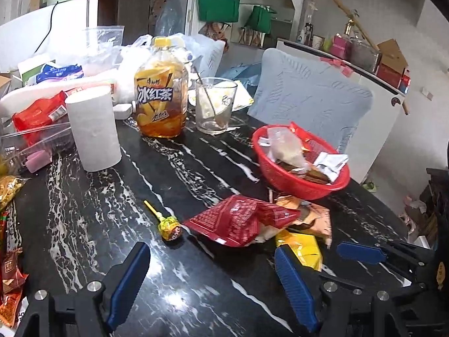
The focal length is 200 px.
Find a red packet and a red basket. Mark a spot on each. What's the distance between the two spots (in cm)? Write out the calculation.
Red packet: at (238, 221), depth ≈ 18.9 cm
Red basket: at (305, 189), depth ≈ 25.6 cm
Gap in the image plane ≈ 10.9 cm
Depth gap = 25.6 - 18.9 = 6.7 cm
Straight-line distance = √(gap in the image plane² + depth gap²) = √(10.9² + 6.7²) = 12.8 cm
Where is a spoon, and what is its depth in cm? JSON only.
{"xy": [207, 95], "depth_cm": 34.8}
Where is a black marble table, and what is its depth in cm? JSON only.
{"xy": [159, 298], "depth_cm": 18.1}
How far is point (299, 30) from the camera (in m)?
1.216
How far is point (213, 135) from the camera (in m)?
0.415
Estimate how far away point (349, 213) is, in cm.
29.4
